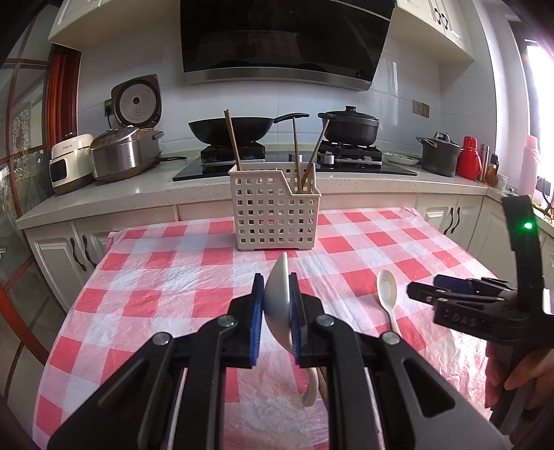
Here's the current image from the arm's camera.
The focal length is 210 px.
(1) 9 in of clearance, enough for the white slotted basket?
A. No
B. Yes
Solution: B. Yes
(2) Find the distance between the black pot at column 350, row 127 and the camera.
A. 26.6 in
B. 14.8 in
Solution: A. 26.6 in
(3) Is it the white spoon at column 385, row 277 or the wok at column 212, row 132 that's farther from the camera?
A. the white spoon
B. the wok
Solution: B. the wok
(4) Can you tell how far the pink checked cloth is from the camera?
A. 12.4 in
B. 30.9 in
C. 19.6 in
D. 48.7 in
Solution: A. 12.4 in
